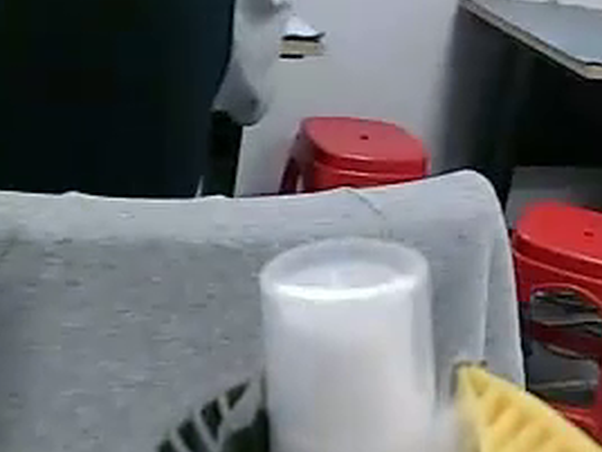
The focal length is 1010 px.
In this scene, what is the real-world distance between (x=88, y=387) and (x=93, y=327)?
0.117ft

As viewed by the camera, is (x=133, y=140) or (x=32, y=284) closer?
(x=32, y=284)

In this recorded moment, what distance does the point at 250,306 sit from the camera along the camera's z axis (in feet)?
1.817

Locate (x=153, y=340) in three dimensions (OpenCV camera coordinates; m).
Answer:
(-0.076, 0.060, 0.543)

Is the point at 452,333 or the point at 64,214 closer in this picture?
the point at 64,214

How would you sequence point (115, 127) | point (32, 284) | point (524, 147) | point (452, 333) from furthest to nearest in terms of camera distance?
1. point (524, 147)
2. point (115, 127)
3. point (452, 333)
4. point (32, 284)

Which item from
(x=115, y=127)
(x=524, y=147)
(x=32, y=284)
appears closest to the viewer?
(x=32, y=284)

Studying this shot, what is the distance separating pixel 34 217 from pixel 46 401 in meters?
0.098

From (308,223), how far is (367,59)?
191.3cm

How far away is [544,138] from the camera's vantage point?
2.405 m

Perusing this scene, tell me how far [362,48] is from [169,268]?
193.9 cm

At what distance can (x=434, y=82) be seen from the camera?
249.7 centimetres

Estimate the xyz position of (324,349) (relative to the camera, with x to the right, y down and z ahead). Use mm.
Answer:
(3, 14, 113)

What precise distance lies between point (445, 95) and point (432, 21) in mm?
198

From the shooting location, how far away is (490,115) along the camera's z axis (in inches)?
100.99

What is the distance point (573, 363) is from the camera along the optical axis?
2.124 m

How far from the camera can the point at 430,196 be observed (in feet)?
1.970

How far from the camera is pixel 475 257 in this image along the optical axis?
2.022 feet

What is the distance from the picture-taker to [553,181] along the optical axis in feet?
8.080

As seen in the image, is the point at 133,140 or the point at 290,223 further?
the point at 133,140

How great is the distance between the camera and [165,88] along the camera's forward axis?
86.9 cm

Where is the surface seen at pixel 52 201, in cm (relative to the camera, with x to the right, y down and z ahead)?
(-12.5, -1.3, 52.8)
